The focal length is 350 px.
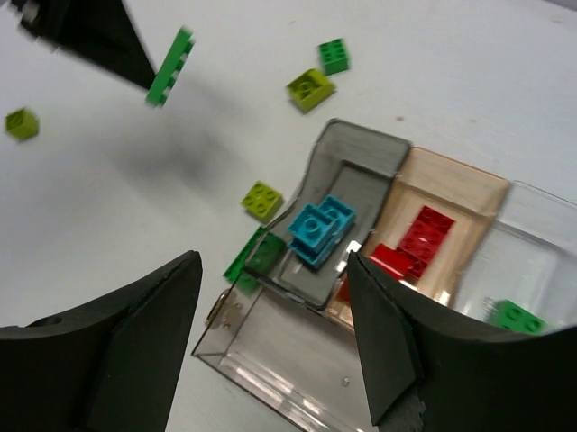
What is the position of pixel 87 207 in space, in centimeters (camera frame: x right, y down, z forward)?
(-24.5, -1.7, 42.7)

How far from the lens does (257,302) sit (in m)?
0.344

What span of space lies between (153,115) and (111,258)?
0.192 metres

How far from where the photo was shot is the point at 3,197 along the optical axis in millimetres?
462

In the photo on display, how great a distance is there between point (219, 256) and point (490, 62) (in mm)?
364

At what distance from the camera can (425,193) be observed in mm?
346

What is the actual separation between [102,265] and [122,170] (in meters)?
0.121

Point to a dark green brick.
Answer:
(242, 263)

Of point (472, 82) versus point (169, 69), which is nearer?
point (169, 69)

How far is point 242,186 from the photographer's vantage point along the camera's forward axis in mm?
394

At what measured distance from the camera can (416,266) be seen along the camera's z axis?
30.4 cm

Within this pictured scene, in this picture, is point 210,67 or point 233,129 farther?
point 210,67

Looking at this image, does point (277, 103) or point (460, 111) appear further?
point (277, 103)

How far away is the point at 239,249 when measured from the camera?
368 mm

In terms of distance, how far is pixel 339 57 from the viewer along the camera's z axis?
1.328 feet

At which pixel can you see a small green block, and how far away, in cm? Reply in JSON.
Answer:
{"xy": [334, 56], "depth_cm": 40.7}

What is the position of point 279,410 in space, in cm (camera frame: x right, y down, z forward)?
(-0.8, 16.6, 30.7)

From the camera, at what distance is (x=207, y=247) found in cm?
37.6

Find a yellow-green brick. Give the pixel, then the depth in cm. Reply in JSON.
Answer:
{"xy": [262, 200], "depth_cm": 36.1}

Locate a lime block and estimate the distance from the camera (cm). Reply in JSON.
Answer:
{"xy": [310, 88], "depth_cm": 39.7}

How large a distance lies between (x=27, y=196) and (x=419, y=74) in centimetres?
51.0
